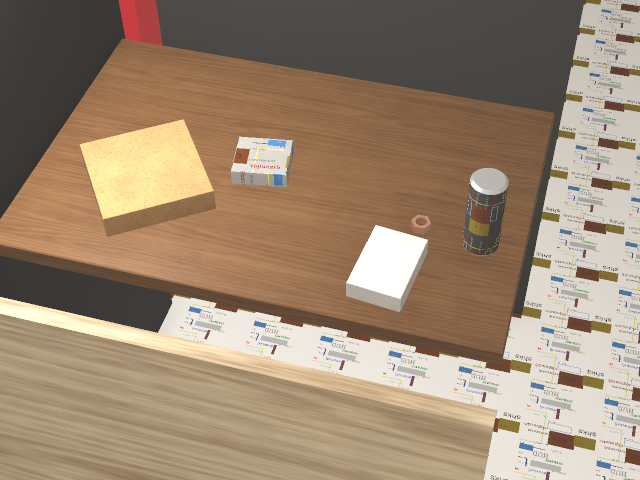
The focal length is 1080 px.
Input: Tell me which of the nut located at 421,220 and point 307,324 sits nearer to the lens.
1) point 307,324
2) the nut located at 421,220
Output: 2) the nut located at 421,220
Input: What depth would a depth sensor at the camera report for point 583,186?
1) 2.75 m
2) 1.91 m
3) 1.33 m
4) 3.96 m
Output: 1) 2.75 m
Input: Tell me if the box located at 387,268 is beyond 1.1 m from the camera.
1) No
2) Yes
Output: 2) Yes
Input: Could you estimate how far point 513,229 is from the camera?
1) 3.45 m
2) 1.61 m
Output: 2) 1.61 m
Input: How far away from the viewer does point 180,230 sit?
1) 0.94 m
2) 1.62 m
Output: 2) 1.62 m
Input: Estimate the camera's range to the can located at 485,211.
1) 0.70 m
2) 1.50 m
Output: 2) 1.50 m
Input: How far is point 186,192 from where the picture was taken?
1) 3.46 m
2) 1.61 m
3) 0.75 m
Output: 2) 1.61 m
